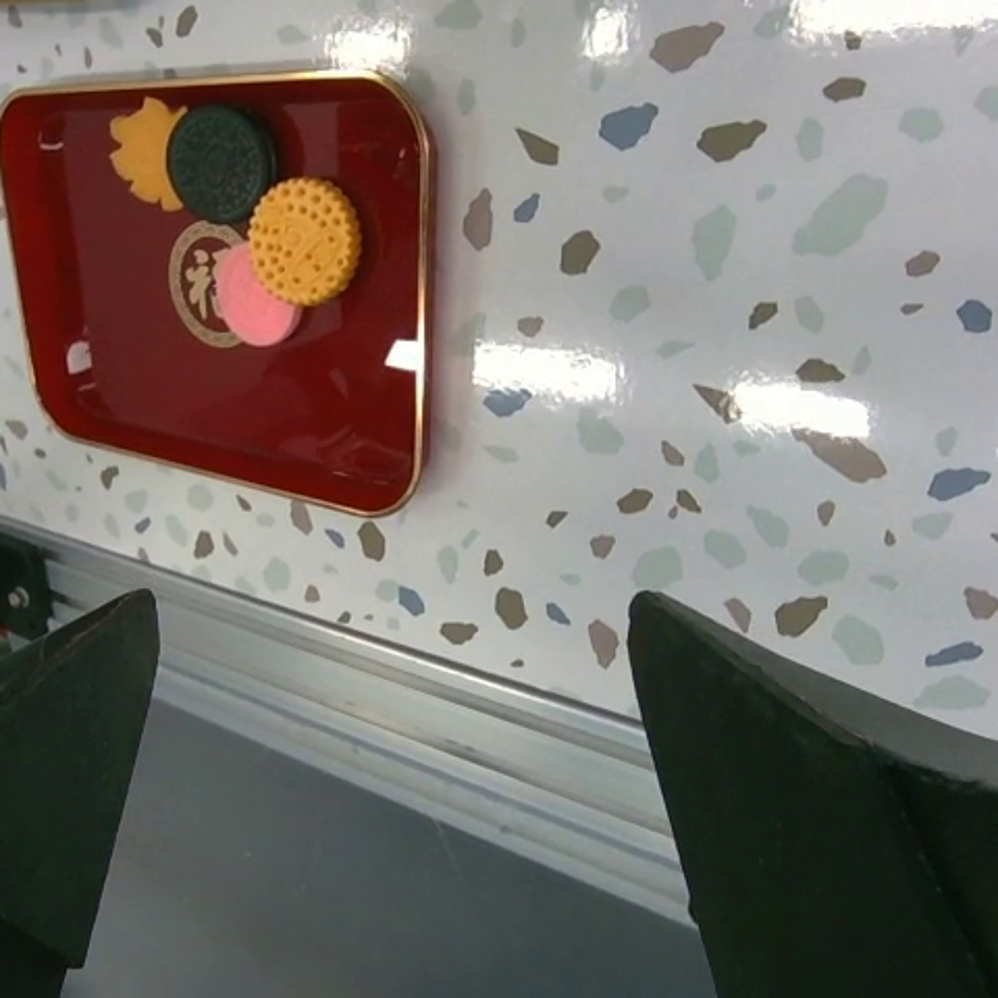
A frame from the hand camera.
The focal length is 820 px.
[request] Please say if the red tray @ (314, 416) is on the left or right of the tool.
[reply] Left
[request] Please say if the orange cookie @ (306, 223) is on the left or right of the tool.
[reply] Left
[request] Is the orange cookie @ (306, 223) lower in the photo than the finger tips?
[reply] No
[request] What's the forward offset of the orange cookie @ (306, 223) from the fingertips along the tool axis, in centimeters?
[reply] Roughly 20.4 cm
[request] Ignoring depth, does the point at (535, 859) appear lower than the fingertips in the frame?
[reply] Yes
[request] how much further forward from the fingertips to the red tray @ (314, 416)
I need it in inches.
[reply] Roughly 7.2 in
